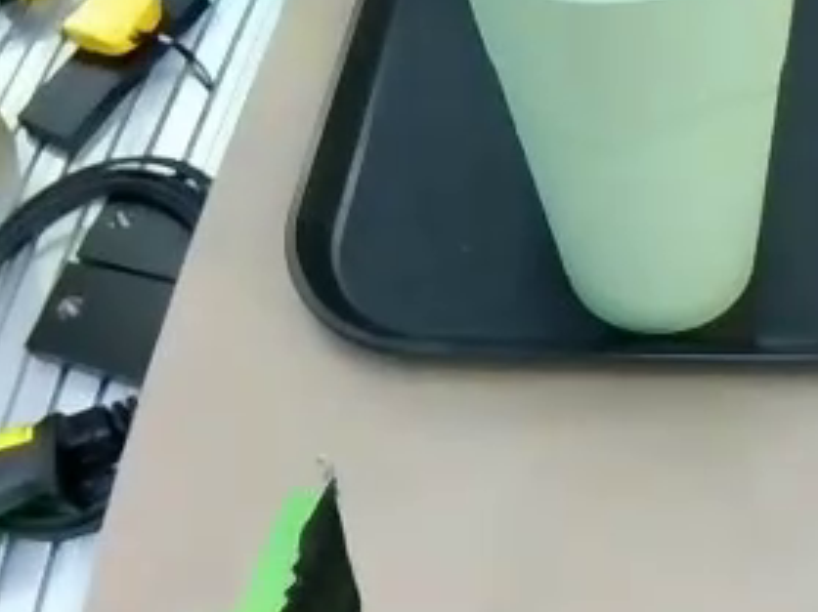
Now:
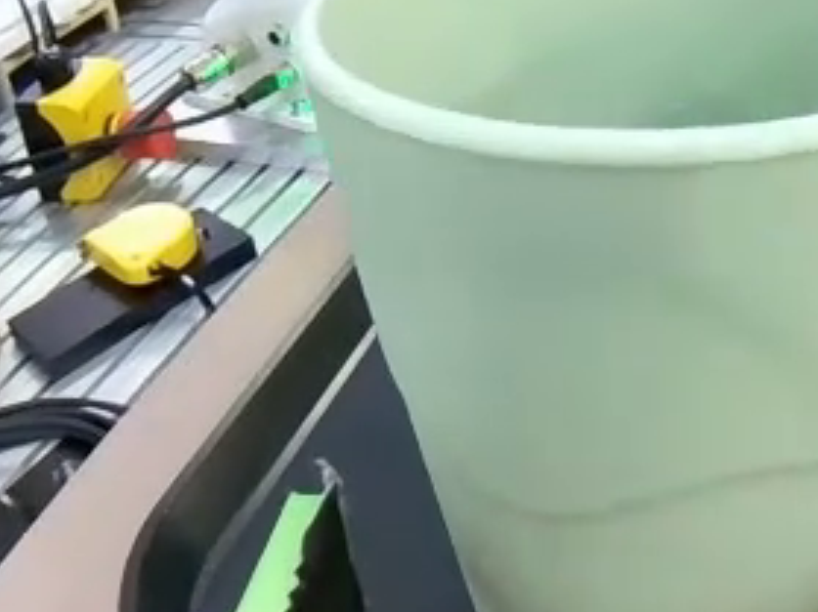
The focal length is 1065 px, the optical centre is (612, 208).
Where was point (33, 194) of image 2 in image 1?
out of view
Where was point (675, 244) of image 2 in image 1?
[660, 26]
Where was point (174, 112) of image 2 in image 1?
out of view
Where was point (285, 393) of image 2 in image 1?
[340, 112]
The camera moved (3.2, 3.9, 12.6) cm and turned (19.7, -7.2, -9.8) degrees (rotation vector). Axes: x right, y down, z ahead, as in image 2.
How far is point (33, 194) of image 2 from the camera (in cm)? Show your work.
Match in image 1: out of view, so can't triangulate
Depth by eye ≈ 70.2 cm
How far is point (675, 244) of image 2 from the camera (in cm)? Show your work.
Match in image 1: (660, 26)
Lens distortion: small
Corrected for the turn = (660, 26) rotated by (-19.7, 7.2, 9.8) degrees = (796, 417)
Shift in y = 417 - 244 = 173 px
Pixels from centre = 417 - 208 = 209 px
Depth = (focal length × move down - pixels from centre × move ahead) / shift = (1065 × 3.9 - 209 × 12.6) / 173 = (4153.5 - 2633.4) / 173 = 1520.1 / 173 = 8.8 cm
